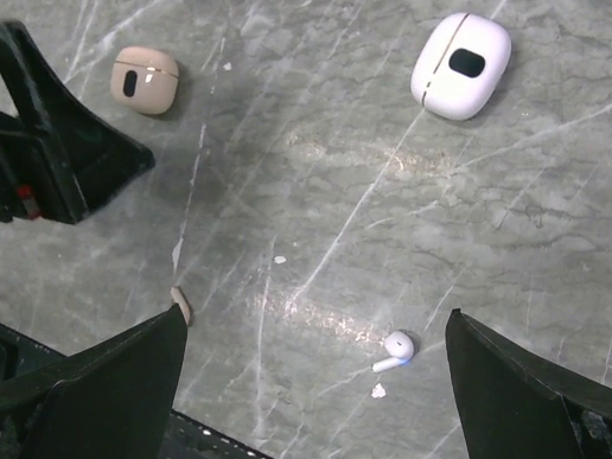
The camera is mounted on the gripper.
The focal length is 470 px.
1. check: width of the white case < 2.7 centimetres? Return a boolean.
False
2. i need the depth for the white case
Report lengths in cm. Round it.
About 24 centimetres
